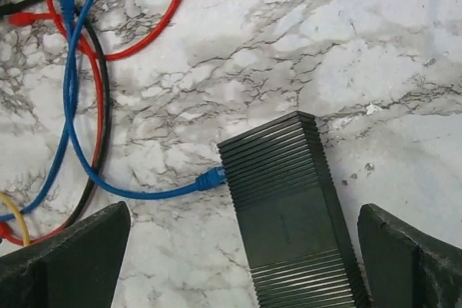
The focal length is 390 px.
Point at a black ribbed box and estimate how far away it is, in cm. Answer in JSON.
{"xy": [312, 298], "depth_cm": 23.9}
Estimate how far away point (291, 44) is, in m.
0.282
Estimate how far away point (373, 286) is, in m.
0.131
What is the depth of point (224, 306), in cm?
30.1
